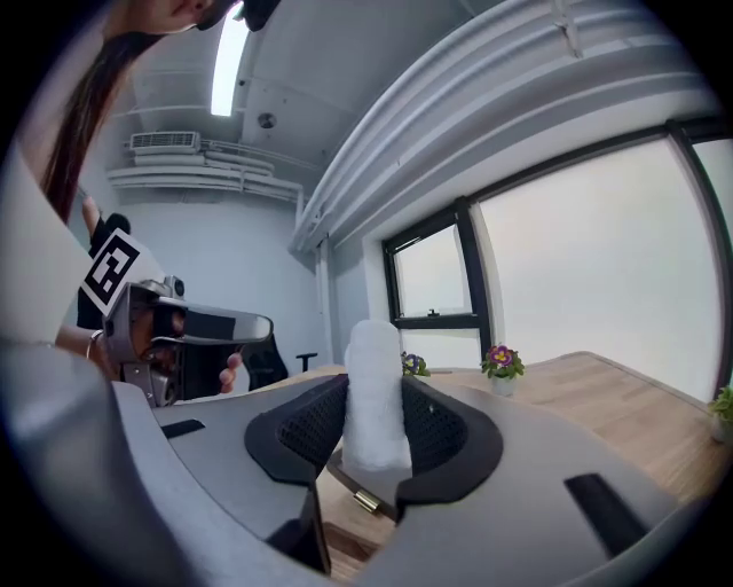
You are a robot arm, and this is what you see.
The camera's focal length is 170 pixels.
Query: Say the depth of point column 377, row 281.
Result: about 1.69 m
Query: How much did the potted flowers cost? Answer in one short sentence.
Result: I can't tell the price of the flowers from the photo.
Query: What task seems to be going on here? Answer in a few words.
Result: Gripping a white roll
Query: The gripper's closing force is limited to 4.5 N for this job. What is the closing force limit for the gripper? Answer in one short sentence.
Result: The closing force limit is 4.5 N.
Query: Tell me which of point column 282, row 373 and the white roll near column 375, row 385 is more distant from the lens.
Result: point column 282, row 373
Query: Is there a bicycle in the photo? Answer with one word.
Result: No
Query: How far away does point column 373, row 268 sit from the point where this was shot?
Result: about 1.69 m
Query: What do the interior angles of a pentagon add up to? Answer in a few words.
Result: 540 degrees
